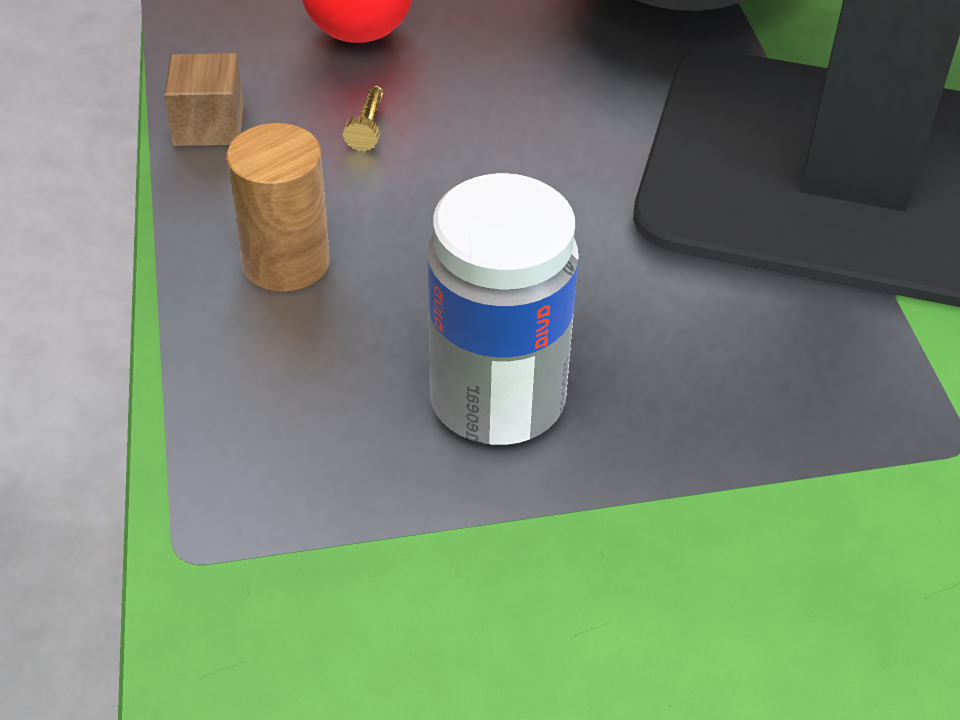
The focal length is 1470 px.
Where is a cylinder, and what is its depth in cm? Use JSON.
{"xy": [279, 206], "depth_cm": 68.8}
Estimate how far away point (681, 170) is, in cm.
78.2
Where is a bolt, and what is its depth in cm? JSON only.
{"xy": [364, 124], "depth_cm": 79.1}
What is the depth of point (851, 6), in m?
0.686
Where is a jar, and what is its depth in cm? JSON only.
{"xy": [501, 307], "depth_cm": 59.3}
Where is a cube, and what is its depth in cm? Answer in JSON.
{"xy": [204, 99], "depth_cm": 78.1}
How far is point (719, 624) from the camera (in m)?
0.604
